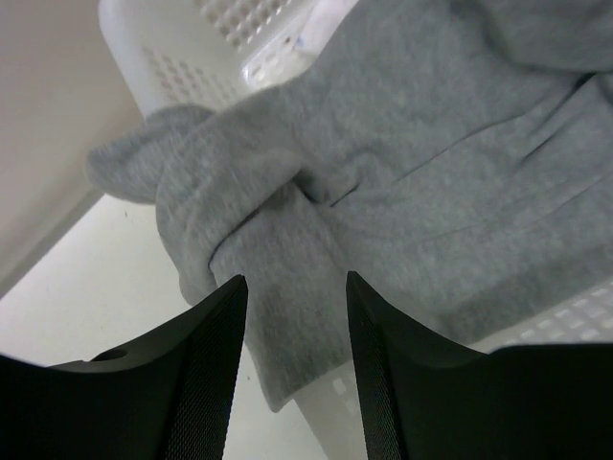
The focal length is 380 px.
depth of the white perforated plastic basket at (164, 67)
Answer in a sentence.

The white perforated plastic basket at (164, 67) sits about 23.4cm away.

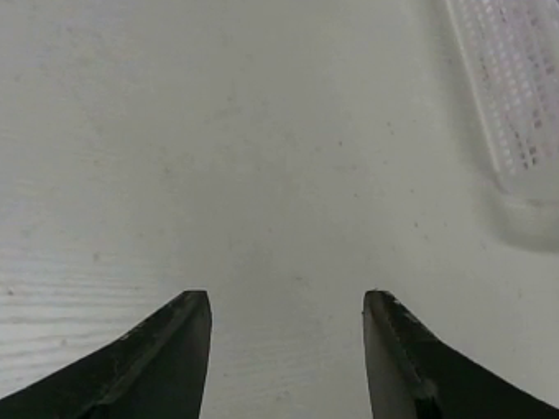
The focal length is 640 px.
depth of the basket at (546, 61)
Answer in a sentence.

The basket at (546, 61) sits about 59.9cm away.

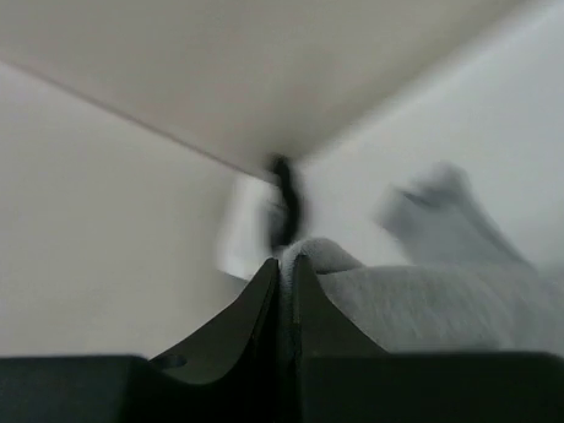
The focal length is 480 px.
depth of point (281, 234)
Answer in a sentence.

Point (281, 234) sits about 77.3cm away.

